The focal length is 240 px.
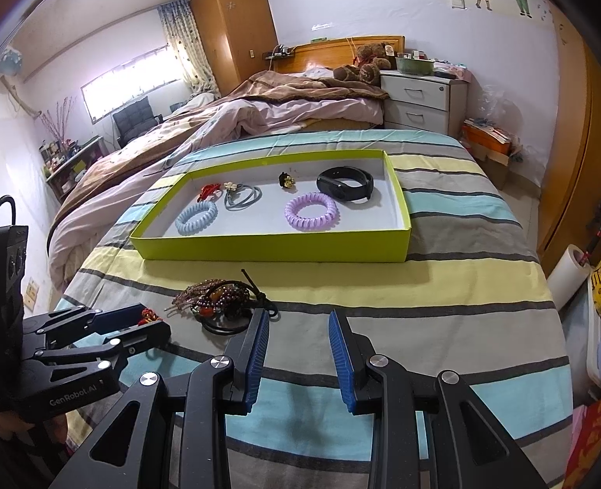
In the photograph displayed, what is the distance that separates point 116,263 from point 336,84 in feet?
4.595

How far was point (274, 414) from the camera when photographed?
0.370 ft

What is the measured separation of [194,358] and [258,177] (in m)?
0.240

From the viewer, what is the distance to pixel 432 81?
0.820 meters

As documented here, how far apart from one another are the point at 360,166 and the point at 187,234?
221mm

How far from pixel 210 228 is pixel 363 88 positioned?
1305 millimetres

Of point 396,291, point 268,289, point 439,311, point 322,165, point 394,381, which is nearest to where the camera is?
point 394,381

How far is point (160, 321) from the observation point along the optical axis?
0.150 m

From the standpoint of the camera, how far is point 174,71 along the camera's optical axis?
2.029 m

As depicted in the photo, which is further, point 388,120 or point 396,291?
point 388,120

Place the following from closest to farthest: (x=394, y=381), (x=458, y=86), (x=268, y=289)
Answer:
(x=394, y=381)
(x=268, y=289)
(x=458, y=86)

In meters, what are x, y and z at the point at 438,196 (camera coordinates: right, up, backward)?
(0.154, 0.055, -0.232)

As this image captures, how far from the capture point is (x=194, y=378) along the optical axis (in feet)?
0.216

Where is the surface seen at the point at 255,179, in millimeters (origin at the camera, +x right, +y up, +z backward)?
(-61, 89, -315)

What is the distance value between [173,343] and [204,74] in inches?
121.24

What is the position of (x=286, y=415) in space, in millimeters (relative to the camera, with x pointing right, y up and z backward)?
(-8, -97, -112)

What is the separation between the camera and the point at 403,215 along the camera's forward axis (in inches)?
7.06

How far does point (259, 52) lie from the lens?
1863 mm

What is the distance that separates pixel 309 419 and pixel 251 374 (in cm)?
6.7

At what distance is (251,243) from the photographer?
0.190 meters

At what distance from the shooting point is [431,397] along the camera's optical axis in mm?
60

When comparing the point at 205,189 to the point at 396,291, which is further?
the point at 205,189

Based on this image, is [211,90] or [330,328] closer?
[330,328]
